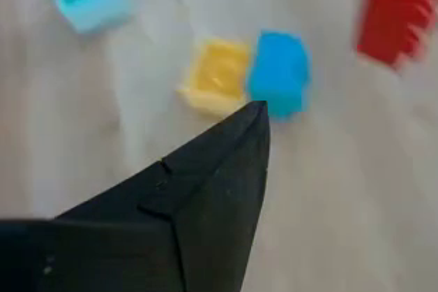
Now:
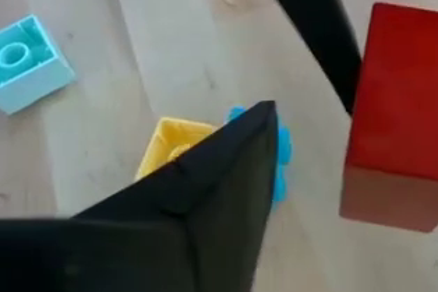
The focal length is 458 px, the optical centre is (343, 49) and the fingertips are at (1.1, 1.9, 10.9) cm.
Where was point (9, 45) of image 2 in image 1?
out of view
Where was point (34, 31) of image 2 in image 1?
out of view
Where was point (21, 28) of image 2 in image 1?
out of view
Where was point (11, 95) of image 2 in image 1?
[85, 16]
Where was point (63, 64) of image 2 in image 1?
out of view
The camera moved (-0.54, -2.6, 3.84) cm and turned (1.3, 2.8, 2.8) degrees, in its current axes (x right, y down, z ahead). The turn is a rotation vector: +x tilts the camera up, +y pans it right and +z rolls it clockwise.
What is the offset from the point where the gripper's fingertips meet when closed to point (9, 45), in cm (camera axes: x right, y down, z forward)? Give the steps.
Match in image 1: out of view, so can't triangulate
Depth ≈ 20.9 cm
Right of the camera ≈ -15.5 cm
Down from the camera ≈ -0.2 cm
Offset = (right, down, depth) − fingertips = (-15.5, -0.2, 20.9) − (1.1, 1.9, 10.9) = (-16.6, -2.1, 10.0) cm
Between the fingers? no
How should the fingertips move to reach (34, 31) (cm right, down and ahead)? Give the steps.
Match in image 1: out of view, so can't triangulate
Depth ≈ 21.5 cm
Right of the camera ≈ -14.7 cm
Down from the camera ≈ -0.9 cm
Offset = (right, down, depth) − fingertips = (-14.7, -0.9, 21.5) − (1.1, 1.9, 10.9) = (-15.8, -2.8, 10.6) cm
Between the fingers? no
